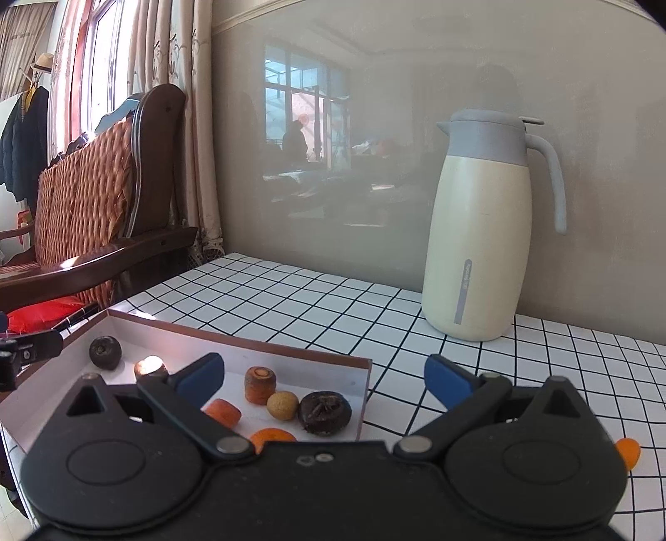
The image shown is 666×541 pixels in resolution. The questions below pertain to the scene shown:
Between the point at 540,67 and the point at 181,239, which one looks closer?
the point at 540,67

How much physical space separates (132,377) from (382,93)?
0.52 metres

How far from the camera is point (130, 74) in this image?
58.8cm

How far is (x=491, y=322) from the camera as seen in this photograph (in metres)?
0.33

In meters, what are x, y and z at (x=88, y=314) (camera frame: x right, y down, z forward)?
(-0.548, 0.072, 0.566)

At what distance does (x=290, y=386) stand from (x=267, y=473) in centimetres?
23.9

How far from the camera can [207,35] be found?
486mm

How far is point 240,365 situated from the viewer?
288 millimetres

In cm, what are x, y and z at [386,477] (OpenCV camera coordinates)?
(1.1, 3.6, 4.8)

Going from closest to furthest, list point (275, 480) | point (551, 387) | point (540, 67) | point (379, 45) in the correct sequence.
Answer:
point (275, 480)
point (551, 387)
point (540, 67)
point (379, 45)

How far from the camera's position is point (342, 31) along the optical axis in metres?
0.40

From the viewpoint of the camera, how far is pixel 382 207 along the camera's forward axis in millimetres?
487

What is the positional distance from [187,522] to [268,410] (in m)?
0.23

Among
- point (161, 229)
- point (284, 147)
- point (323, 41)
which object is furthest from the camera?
point (161, 229)

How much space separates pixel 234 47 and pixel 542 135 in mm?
617

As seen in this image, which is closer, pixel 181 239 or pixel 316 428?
pixel 316 428

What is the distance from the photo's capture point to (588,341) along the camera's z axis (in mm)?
315

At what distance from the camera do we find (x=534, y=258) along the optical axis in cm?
38.3

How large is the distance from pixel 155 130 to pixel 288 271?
0.41 meters

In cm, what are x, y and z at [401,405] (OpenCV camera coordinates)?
(7.0, 11.1, 26.2)

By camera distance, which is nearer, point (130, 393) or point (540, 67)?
point (130, 393)

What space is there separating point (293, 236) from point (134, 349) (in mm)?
369

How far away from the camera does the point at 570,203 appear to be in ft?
1.08
